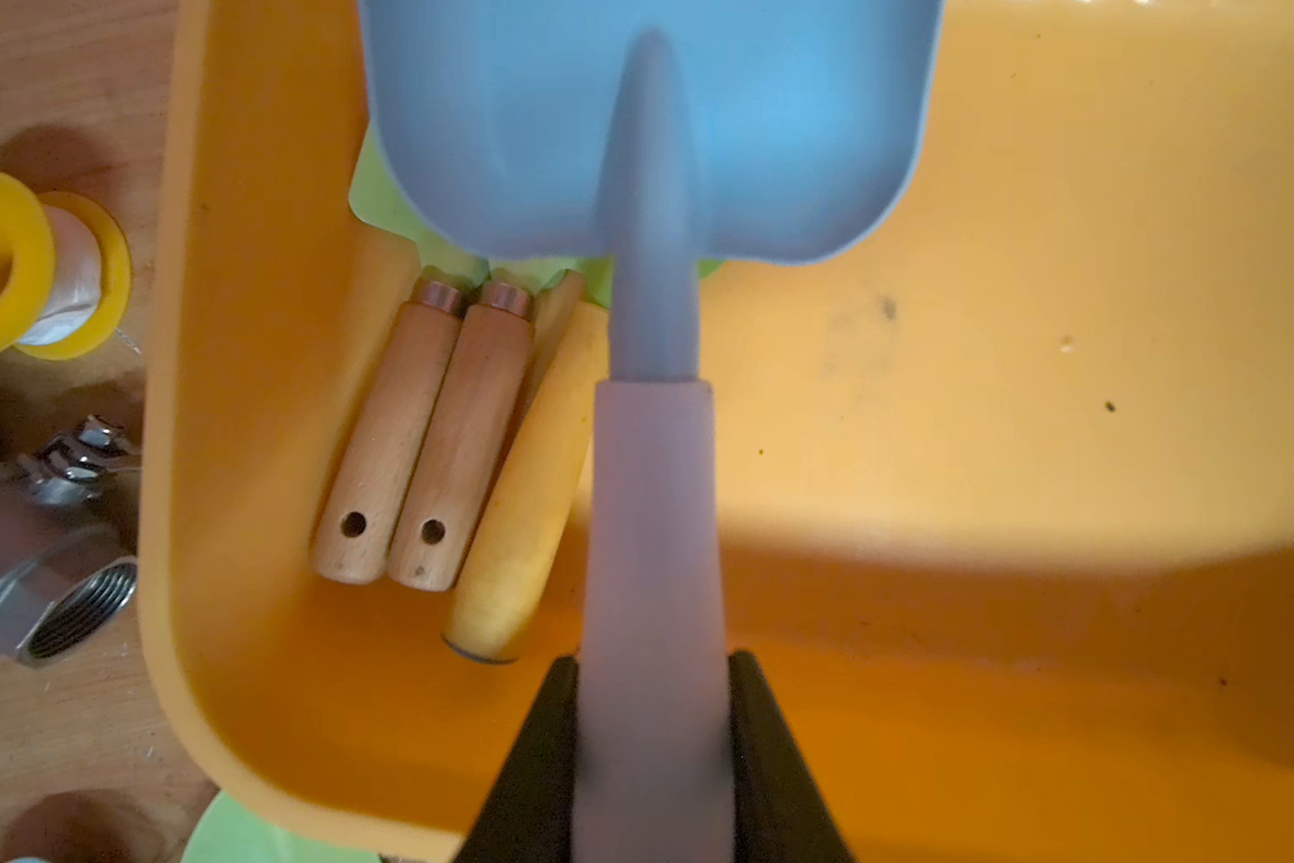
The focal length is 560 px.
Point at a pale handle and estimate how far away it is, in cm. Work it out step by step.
Position in the image: (397, 410)
Endpoints: (352, 434), (417, 454)
Size in pixels = √((417 - 352)² + (454 - 434)²) = 68 px
Physical size ≈ 1.9 cm
Depth = focal length × physical size / size in pixels = 560 × 1.9 / 68 = 15.6 cm
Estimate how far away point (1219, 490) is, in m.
0.178
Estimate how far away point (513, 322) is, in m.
0.172
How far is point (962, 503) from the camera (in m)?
0.182
